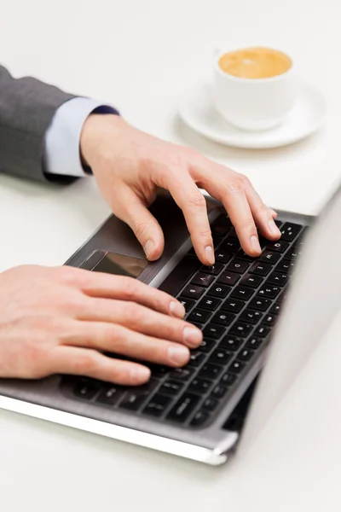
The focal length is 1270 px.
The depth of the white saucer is 1.28 m.
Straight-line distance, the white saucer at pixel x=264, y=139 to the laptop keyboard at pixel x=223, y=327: 0.32 m.
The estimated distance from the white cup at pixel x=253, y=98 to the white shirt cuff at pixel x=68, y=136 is 0.19 m.
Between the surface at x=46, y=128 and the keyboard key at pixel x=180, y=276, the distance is 0.26 m.
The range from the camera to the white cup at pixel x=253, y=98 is 1.27 m.
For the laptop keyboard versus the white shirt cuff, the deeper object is the white shirt cuff.
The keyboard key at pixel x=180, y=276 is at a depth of 1.09 m.
